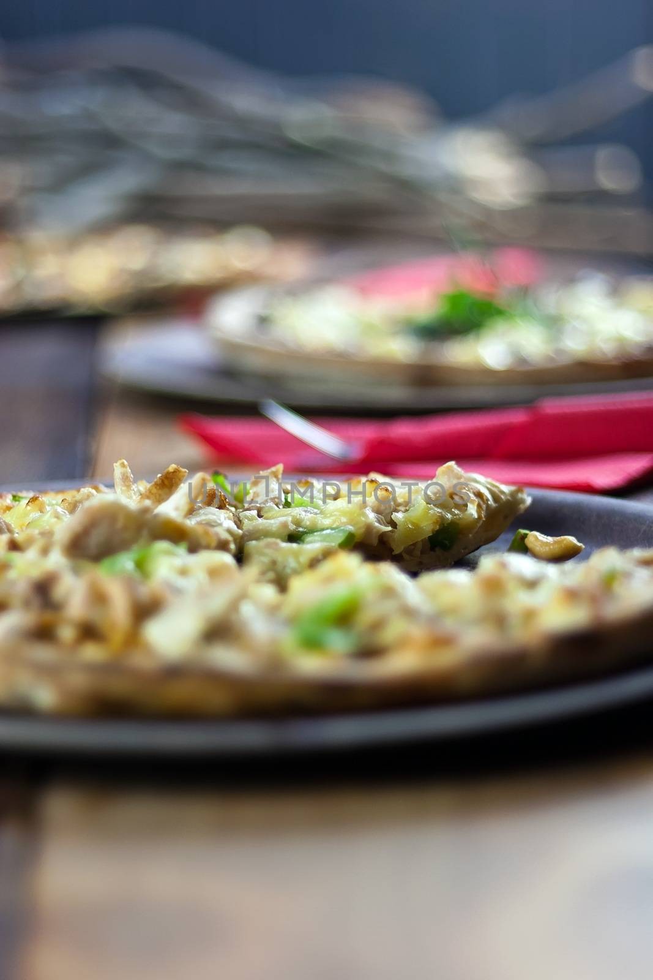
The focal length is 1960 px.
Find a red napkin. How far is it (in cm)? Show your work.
Position in the image: (452, 274)
Opposite edges: (347, 283), (540, 264)
Apparent size = sqrt((540 - 347)**2 + (283 - 264)**2) = 194 px
Actual size ~ 12.6 cm
Depth = focal length * actual size / apparent size = 1960 * 12.6 / 194 = 127.3 cm
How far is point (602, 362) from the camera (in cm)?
87.1
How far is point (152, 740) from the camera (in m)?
0.514
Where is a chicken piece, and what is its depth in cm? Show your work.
Position in the image: (103, 527)
Opposite edges: (59, 544), (151, 509)
Apparent size = sqrt((151 - 59)**2 + (544 - 509)**2) = 98 px
Actual size ~ 2.9 cm
Depth = focal length * actual size / apparent size = 1960 * 2.9 / 98 = 58.0 cm
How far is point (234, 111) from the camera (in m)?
1.537
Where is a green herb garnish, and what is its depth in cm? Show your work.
Position in the image: (457, 315)
Opposite edges: (411, 327), (505, 307)
Apparent size = sqrt((505 - 411)**2 + (327 - 307)**2) = 96 px
Actual size ~ 4.8 cm
Depth = focal length * actual size / apparent size = 1960 * 4.8 / 96 = 98.0 cm
